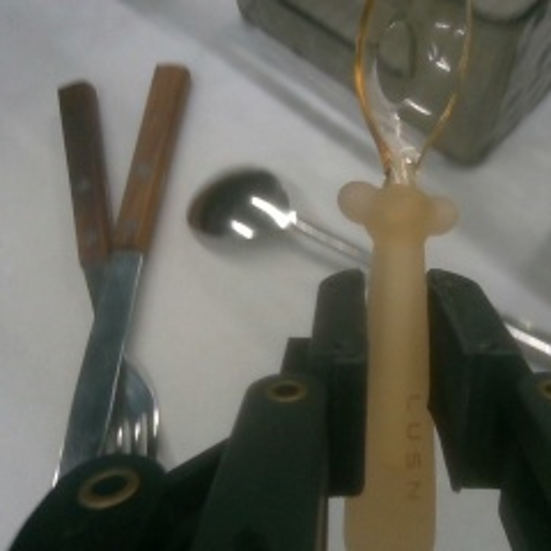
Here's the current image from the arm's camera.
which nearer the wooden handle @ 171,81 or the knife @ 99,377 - the knife
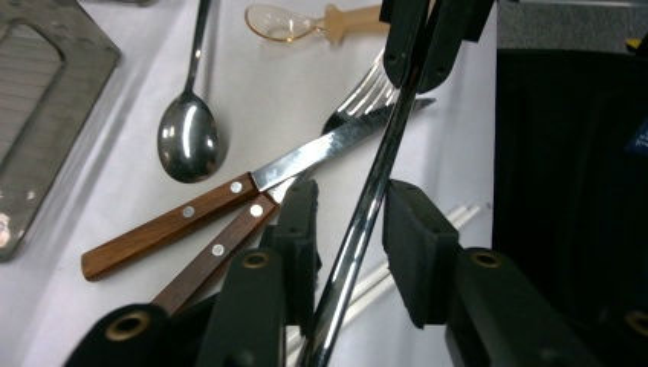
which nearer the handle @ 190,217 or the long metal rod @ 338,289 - the long metal rod
